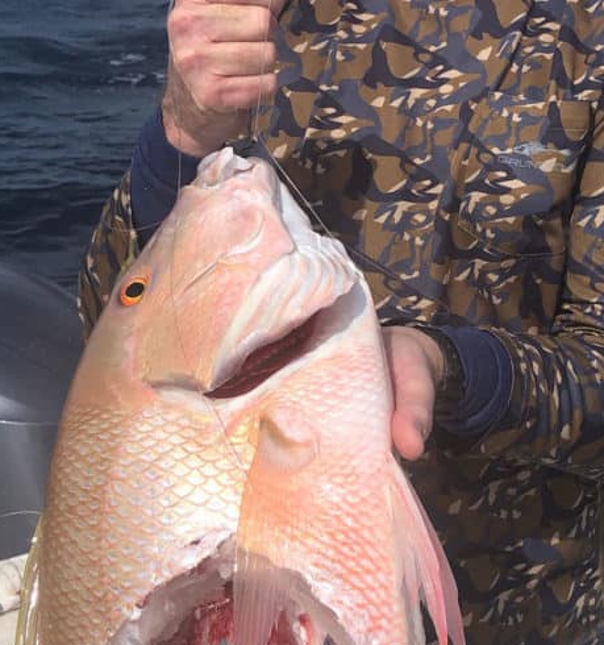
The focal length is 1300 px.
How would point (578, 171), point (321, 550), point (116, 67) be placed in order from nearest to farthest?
point (321, 550), point (578, 171), point (116, 67)

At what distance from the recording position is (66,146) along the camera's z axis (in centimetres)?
1233

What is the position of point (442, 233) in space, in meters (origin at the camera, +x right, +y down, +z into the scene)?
(0.21, -0.13, 1.92)

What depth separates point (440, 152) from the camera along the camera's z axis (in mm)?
1926

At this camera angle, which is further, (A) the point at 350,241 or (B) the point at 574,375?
(A) the point at 350,241

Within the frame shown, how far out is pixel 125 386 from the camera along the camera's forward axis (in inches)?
60.1

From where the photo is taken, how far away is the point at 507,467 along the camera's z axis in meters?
1.93

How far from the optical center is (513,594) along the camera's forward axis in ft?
6.40

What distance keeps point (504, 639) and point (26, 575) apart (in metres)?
0.71

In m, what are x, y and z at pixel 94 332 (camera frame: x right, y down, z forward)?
(-0.25, 0.01, 1.61)

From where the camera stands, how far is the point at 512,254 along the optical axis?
75.0 inches

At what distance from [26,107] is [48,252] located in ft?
15.3

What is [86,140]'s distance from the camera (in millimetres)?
12518

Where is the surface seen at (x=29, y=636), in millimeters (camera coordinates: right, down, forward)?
(-326, 377, 1650)

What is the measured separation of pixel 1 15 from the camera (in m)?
19.1

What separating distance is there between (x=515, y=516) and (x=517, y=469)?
0.24ft

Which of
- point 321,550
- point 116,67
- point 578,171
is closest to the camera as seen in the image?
point 321,550

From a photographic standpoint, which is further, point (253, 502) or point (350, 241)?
point (350, 241)

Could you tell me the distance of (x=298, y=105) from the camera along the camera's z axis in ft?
6.63

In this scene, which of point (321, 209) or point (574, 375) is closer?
point (574, 375)

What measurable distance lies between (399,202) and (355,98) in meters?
0.18

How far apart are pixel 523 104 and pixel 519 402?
1.81 feet

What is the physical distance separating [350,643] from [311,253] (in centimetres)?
42
